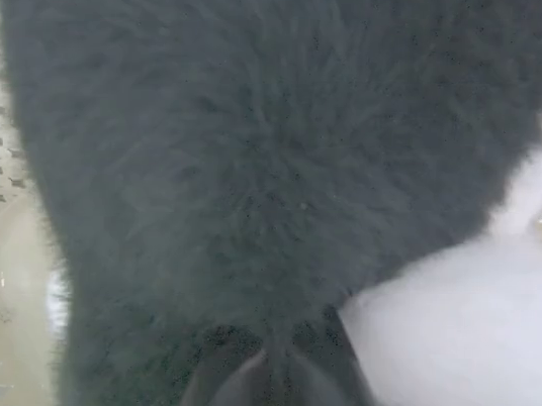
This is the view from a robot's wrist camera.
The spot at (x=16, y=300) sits 26.4 cm from the camera.
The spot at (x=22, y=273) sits 26.9 cm from the camera.
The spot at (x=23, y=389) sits 24.2 cm from the camera.
